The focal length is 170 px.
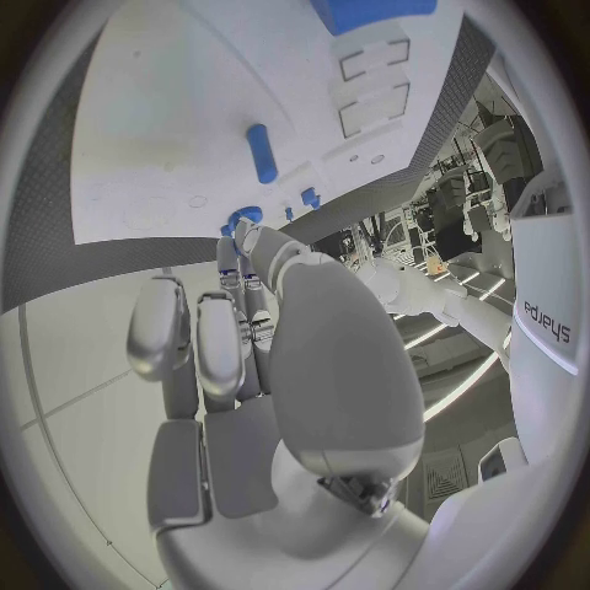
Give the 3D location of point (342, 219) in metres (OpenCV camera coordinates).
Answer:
(0.176, -0.200, 0.510)

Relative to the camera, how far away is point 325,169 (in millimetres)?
200

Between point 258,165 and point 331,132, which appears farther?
point 331,132

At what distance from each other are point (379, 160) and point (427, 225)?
368.1 centimetres

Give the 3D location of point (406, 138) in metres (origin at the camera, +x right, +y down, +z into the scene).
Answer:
(0.162, -0.174, 0.155)

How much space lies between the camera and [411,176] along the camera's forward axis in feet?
0.978

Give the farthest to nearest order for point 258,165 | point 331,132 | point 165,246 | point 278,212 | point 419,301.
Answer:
1. point 419,301
2. point 278,212
3. point 165,246
4. point 331,132
5. point 258,165

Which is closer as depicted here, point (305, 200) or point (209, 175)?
point (209, 175)

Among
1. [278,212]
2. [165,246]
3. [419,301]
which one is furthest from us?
[419,301]

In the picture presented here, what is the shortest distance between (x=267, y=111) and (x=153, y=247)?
0.238 meters

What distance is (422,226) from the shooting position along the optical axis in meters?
2.627

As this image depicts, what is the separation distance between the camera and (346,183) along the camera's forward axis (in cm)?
25.8

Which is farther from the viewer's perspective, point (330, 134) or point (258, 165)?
point (330, 134)

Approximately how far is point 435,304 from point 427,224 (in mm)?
3413

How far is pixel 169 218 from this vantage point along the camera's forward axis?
17.0 cm

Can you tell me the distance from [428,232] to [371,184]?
3575 millimetres

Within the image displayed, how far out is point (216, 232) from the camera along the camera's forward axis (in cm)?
27.4

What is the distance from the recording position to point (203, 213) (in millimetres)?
200

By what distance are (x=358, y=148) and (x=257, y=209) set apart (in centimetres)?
16.3

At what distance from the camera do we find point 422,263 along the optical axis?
292.9cm

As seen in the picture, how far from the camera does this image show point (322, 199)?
0.299 metres

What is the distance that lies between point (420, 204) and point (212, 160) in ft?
12.754

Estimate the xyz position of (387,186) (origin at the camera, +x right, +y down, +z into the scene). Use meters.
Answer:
(0.244, -0.216, 0.333)
